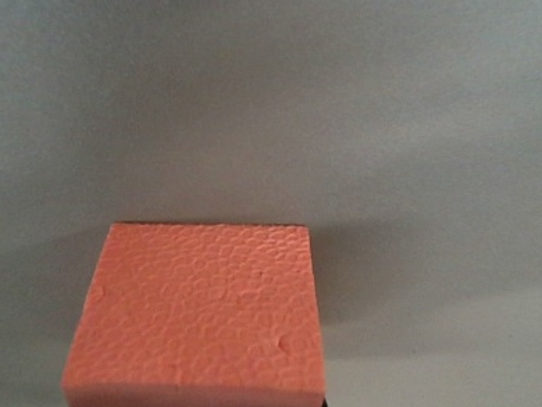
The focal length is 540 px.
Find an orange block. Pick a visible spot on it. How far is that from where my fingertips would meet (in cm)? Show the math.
Where the fingertips would meet: pixel (204, 392), depth: about 16.4 cm
Orange block: pixel (195, 378), depth: about 12.0 cm
Forward = object depth - fingertip depth = 12.0 - 16.4 = -4.4 cm
Right of the fingertips: about 0.1 cm
Down from the fingertips: about -1.9 cm
Straight-line distance = sqrt(forward^2 + right^2 + down^2) = sqrt((-4.4)^2 + 0.1^2 + (-1.9)^2) = 4.8 cm
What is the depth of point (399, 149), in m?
0.148
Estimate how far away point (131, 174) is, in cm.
15.4
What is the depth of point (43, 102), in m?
0.142
